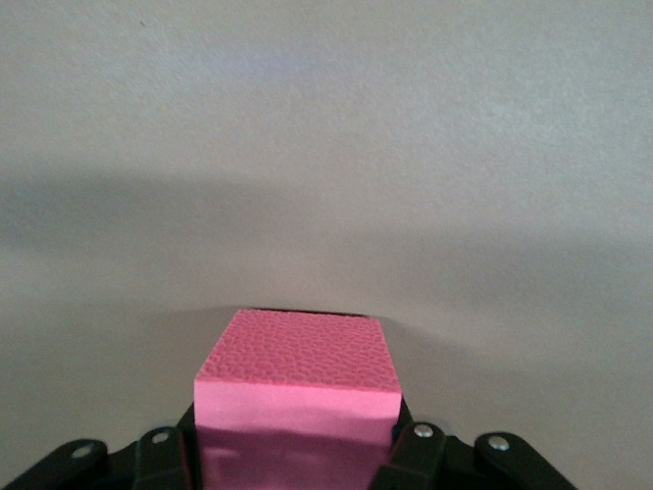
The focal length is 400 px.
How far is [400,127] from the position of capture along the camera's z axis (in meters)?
0.161

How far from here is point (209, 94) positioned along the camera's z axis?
157 millimetres

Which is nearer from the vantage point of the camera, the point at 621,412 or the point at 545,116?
the point at 545,116

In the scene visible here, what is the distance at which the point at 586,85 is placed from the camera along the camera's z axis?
15.8 cm

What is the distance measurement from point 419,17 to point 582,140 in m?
0.084

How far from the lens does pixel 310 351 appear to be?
0.143 m

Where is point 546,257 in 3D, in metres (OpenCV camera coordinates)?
(0.096, 0.005, 0.173)

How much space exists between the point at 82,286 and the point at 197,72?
0.347ft

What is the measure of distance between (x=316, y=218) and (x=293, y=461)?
0.092 meters

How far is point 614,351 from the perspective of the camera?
0.183m

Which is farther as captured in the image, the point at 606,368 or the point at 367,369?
the point at 606,368

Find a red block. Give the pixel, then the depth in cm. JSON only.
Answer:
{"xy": [296, 392], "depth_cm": 12.0}

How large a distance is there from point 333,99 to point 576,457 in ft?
0.684

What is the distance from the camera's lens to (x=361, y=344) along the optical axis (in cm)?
15.2

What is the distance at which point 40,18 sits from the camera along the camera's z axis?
0.151 metres

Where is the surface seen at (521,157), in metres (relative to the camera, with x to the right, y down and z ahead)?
(0.081, -0.037, 0.164)

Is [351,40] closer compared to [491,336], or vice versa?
[351,40]

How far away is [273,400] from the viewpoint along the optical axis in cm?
12.1
